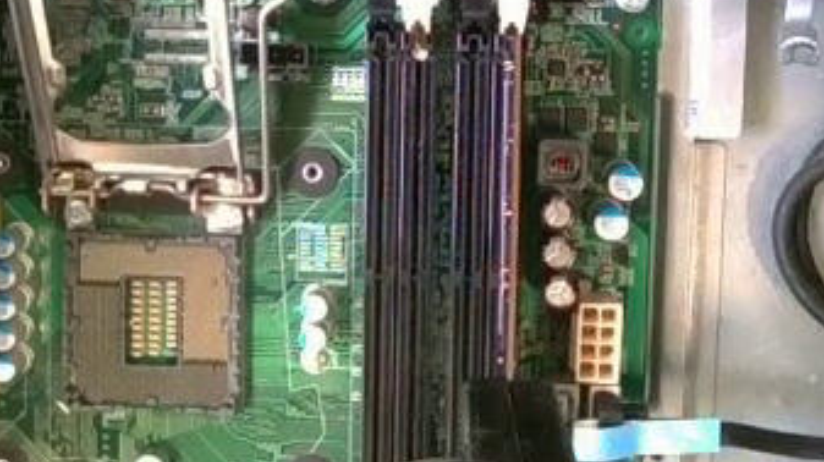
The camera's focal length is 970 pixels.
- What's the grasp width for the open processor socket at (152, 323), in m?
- Maybe 0.040 m.
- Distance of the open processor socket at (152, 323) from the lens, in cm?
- It's 23.0 cm away.
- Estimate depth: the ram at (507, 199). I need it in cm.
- Its depth is about 20.1 cm.
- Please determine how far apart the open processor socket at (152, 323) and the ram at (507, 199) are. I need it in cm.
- Looks like 9.3 cm.
